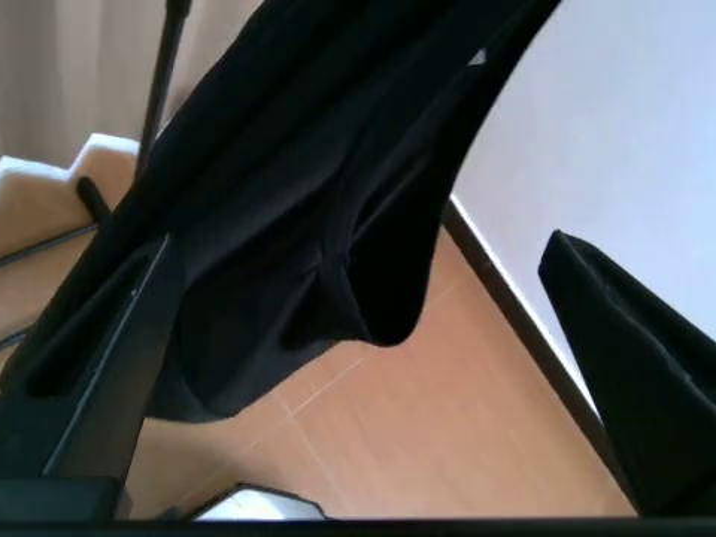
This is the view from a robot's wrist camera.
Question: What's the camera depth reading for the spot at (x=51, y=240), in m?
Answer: 1.07

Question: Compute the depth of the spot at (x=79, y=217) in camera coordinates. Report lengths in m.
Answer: 1.13

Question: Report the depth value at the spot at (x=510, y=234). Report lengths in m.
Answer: 1.50

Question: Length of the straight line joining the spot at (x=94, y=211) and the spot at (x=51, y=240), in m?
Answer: 0.12

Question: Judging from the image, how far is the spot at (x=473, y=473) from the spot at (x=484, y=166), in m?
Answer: 0.88

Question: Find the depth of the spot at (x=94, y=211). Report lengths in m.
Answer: 1.13

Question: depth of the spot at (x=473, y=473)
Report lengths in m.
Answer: 1.37

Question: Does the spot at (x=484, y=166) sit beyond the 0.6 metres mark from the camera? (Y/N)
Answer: Y

